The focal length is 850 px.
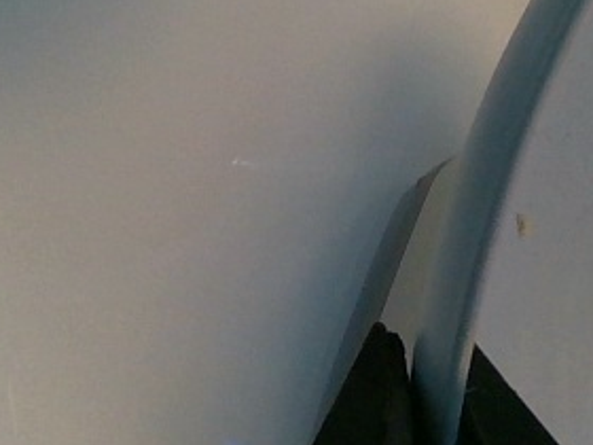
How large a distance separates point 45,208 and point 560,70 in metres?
0.315

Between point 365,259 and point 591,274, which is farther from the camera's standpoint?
point 365,259

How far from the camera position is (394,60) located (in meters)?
0.499

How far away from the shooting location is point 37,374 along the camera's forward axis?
370mm

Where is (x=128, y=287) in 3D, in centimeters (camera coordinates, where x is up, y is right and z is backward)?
(-2.9, -7.7, -39.5)

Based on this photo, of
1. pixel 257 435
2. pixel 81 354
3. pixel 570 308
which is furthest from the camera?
pixel 257 435

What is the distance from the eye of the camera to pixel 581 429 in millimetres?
126

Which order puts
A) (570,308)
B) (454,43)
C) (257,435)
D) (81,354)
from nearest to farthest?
(570,308) → (81,354) → (257,435) → (454,43)

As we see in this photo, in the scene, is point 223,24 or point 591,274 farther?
point 223,24

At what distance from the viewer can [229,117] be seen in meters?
0.428

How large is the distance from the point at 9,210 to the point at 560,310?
0.289 metres

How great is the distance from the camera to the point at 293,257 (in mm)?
455

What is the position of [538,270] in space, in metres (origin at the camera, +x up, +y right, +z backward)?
(-0.007, 0.033, -0.116)

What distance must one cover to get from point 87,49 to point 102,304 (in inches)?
4.50

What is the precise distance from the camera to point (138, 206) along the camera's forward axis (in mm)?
398

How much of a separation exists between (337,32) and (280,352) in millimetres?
179

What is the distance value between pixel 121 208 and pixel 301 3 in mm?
153

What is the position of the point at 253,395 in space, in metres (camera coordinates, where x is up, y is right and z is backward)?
(-0.088, -0.022, -0.442)

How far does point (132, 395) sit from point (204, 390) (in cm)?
3.9

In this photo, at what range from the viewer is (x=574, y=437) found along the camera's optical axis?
4.94 inches

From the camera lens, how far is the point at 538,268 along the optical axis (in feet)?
0.379

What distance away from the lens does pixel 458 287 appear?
8.9cm
